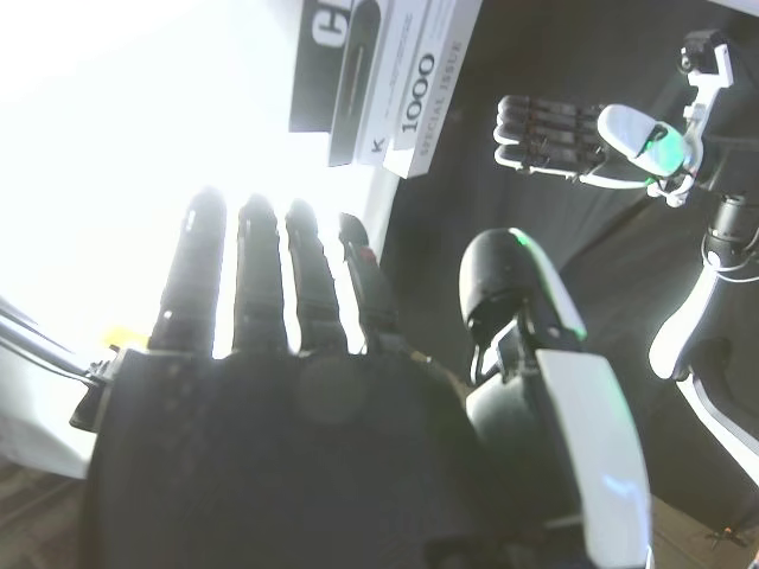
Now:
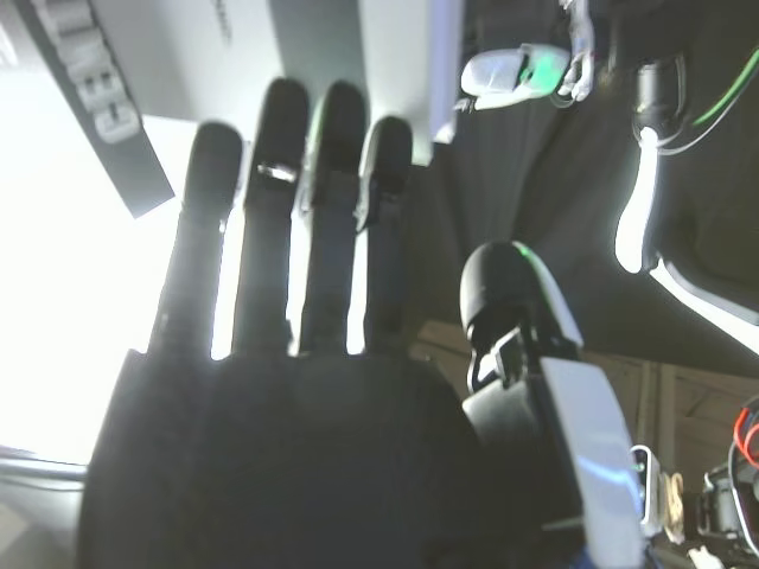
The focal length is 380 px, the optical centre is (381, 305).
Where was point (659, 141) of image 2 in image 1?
[722, 267]
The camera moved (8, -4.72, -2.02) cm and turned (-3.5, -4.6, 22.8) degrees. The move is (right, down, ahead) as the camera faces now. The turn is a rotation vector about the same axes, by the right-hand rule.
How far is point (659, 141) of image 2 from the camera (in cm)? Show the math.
In image 1: (722, 267)
Lens distortion: too large to triangulate
Depth ≈ 41.7 cm
